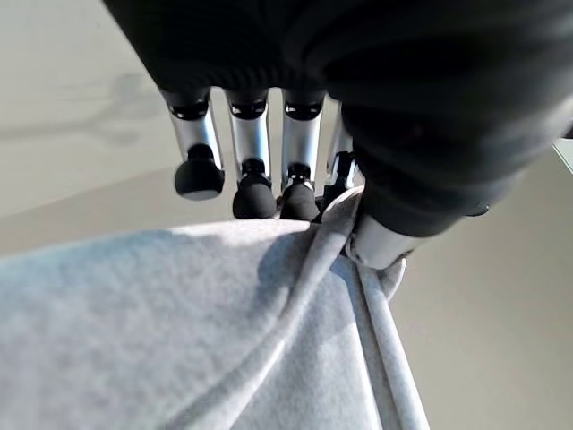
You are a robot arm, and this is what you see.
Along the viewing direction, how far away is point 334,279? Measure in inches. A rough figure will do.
5 inches
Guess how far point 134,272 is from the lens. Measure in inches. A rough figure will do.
3 inches
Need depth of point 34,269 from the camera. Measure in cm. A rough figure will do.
7 centimeters
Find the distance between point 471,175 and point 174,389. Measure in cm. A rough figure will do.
9 centimeters
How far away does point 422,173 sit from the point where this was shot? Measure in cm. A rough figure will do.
7 centimeters
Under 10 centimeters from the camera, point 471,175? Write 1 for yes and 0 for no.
1
